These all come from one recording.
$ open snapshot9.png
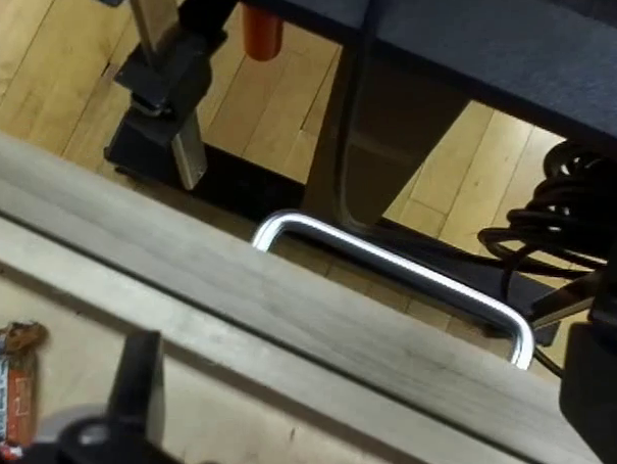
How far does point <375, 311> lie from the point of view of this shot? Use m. 0.199 m
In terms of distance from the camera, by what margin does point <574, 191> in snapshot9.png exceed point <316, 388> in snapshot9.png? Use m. 0.137 m
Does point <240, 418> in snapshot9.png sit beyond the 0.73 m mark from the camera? no
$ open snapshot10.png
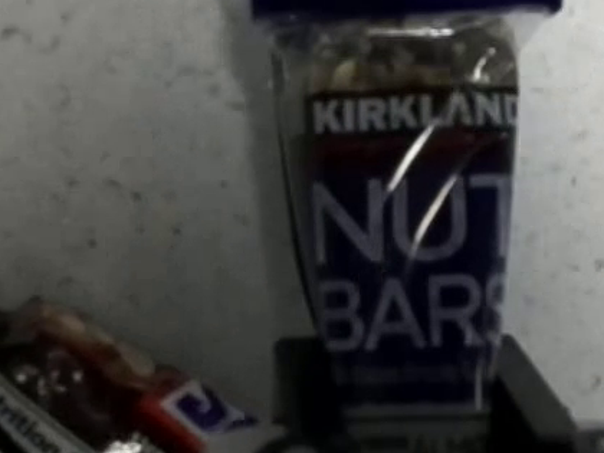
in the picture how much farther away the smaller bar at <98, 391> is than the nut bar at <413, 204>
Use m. 0.024 m
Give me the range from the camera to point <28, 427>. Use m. 0.161 m
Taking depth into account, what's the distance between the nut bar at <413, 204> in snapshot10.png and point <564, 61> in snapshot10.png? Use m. 0.057 m
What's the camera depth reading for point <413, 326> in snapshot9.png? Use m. 0.199 m
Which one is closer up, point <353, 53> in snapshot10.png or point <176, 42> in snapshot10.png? point <353, 53> in snapshot10.png
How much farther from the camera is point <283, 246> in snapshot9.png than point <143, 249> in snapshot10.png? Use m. 0.831 m
